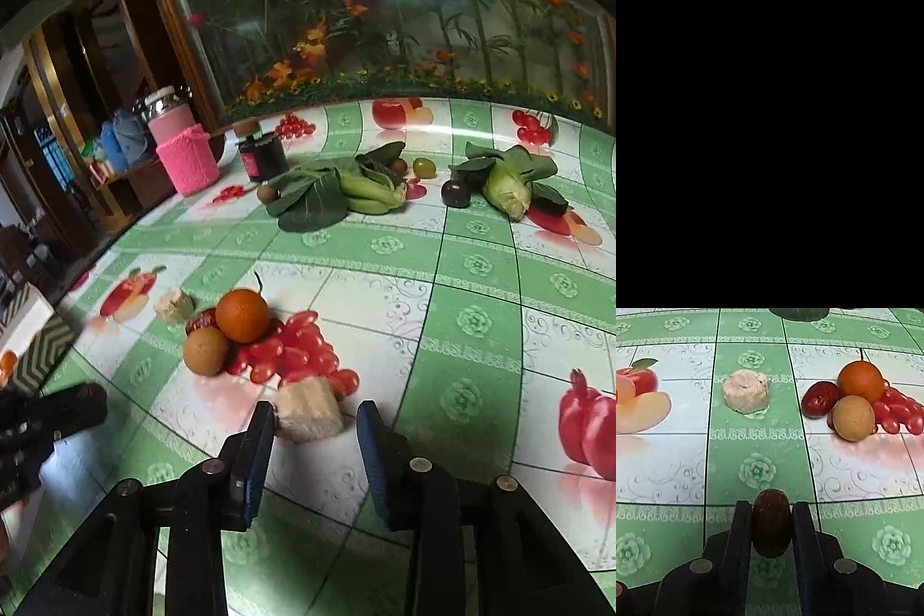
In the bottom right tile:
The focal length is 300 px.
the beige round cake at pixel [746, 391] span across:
28 mm
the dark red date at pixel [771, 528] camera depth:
111 mm
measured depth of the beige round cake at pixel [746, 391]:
174 mm
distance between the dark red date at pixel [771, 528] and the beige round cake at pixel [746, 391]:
91 mm
